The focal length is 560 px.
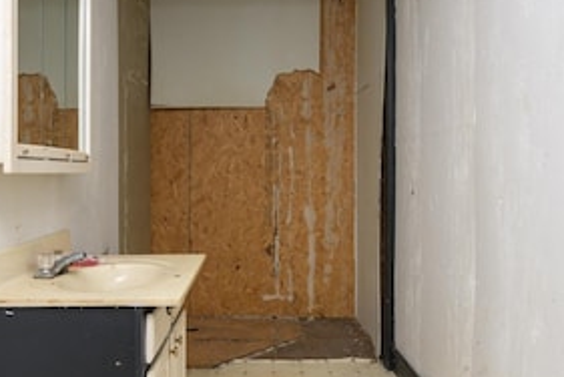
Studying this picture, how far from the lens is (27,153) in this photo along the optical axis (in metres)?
1.66

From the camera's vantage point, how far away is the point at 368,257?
4.12 metres

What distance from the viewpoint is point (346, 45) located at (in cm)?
454

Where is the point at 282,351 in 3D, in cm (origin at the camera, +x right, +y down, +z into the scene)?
(0, 108, 372)

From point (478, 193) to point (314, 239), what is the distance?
8.41ft

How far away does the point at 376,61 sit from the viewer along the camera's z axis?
381 cm

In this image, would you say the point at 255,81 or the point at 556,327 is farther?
the point at 255,81

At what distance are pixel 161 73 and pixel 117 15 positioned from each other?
1331 mm

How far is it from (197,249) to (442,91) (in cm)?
267

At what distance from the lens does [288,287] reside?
4.58m

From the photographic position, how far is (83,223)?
2610mm

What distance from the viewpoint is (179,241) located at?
4.58 m

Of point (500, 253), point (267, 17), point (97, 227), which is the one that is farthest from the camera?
point (267, 17)

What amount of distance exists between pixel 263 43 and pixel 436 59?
2193 millimetres

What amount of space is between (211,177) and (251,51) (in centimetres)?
107

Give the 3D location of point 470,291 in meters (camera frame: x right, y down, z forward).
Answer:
(0.73, 0.40, 2.17)

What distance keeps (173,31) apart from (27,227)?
2.89 metres

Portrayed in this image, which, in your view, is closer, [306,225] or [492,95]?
[492,95]

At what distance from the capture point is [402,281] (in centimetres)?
325

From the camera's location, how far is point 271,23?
178 inches

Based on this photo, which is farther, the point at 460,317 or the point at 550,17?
the point at 460,317

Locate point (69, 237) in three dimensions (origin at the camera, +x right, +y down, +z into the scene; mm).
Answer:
(-889, 206, 2344)

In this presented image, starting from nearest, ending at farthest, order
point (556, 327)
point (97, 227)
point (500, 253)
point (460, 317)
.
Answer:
point (556, 327), point (500, 253), point (460, 317), point (97, 227)
